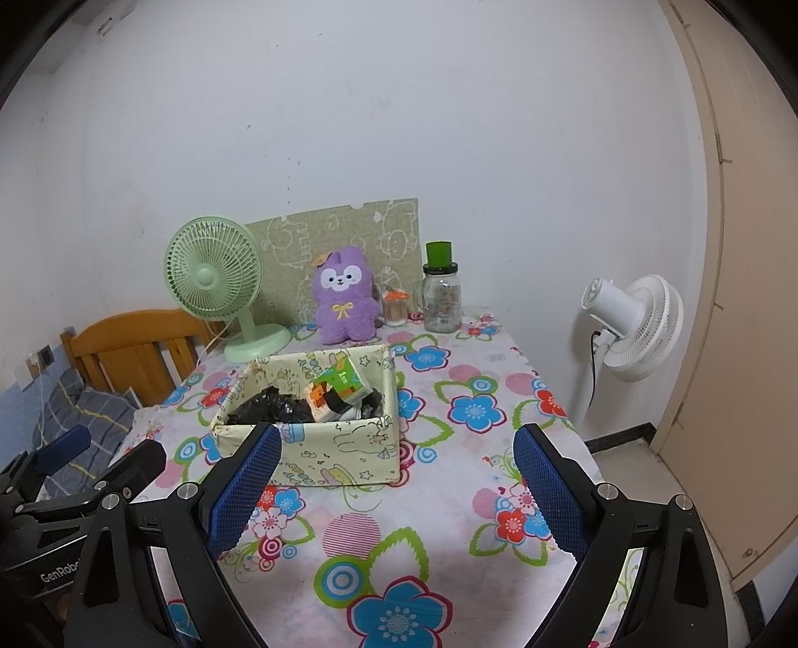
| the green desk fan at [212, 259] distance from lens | 19 inches |
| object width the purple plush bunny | 5 inches |
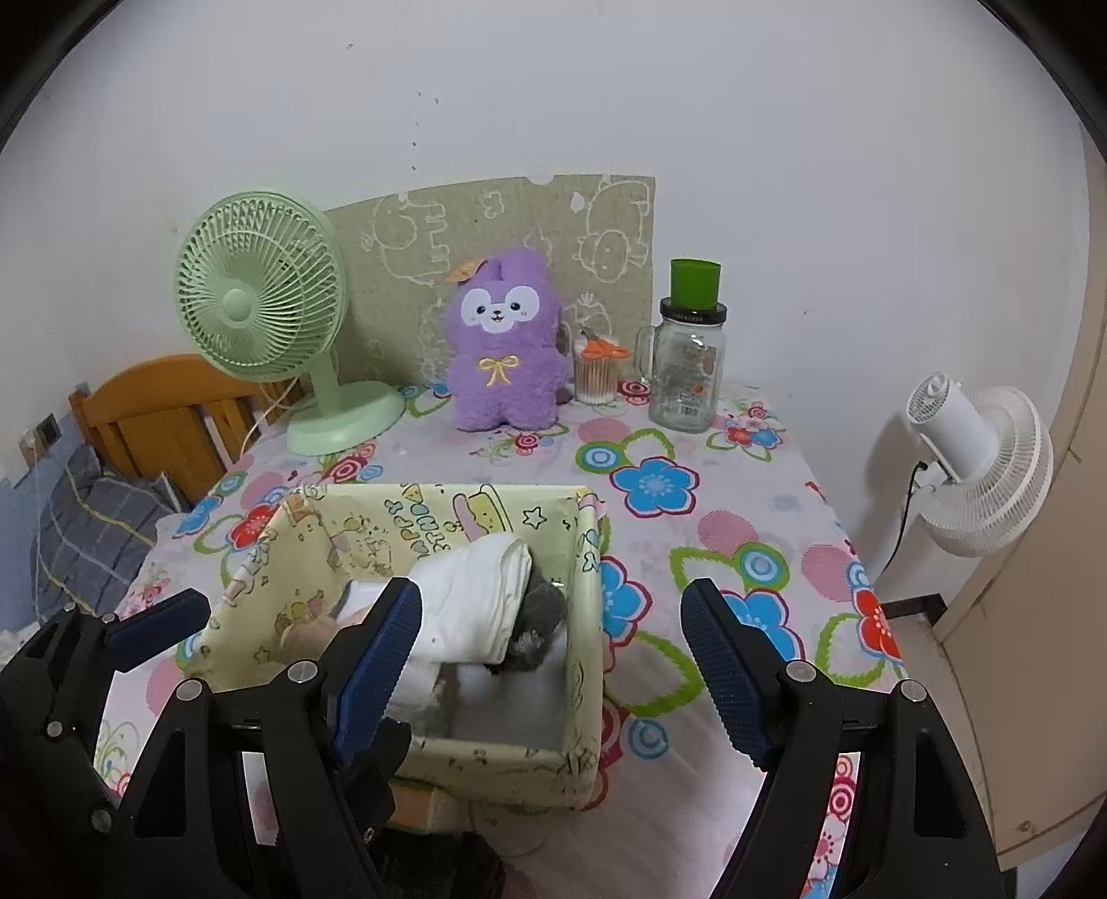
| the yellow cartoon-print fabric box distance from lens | 10 inches |
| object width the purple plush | 5 inches |
